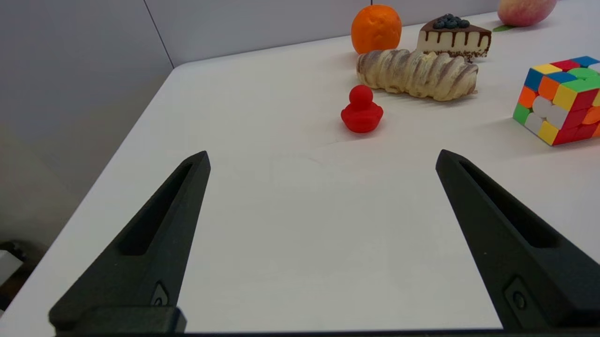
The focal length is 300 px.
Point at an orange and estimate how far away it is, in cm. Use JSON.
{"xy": [376, 31], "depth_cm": 43.2}
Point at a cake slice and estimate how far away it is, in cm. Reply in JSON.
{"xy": [448, 35], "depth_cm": 41.6}
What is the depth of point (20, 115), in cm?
64.7
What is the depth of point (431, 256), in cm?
21.2
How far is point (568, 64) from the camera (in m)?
0.275
